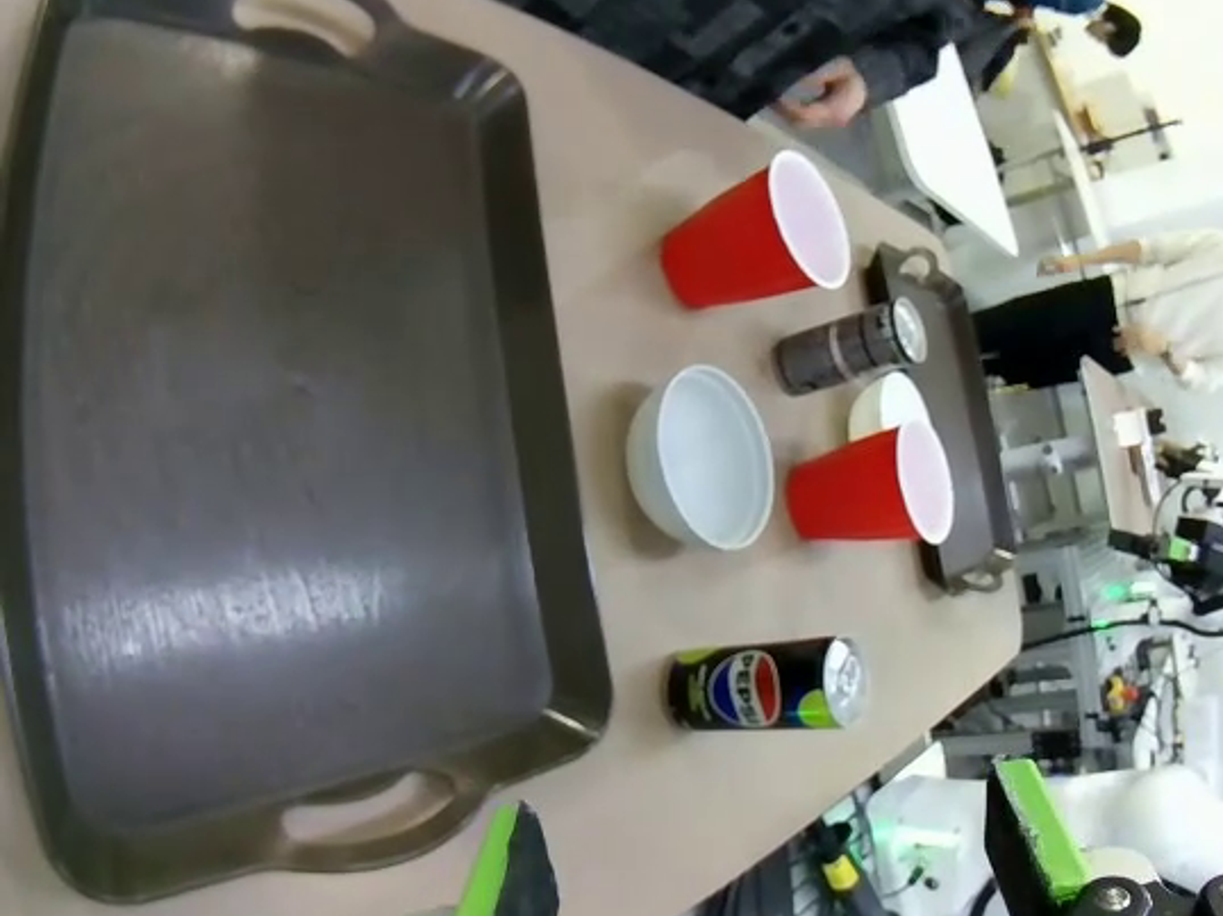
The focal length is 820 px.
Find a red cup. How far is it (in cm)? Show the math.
Location: (862, 489)
Endpoints: (793, 521), (948, 475)
Size in the image = √((948 − 793)² + (521 − 475)²) = 162 px
Physical size ≈ 13.8 cm
Depth = focal length × physical size ÷ size in the image = 820 × 13.8 ÷ 162 = 69.9 cm
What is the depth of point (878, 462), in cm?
64.2
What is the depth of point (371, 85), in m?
0.40
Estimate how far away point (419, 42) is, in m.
0.41
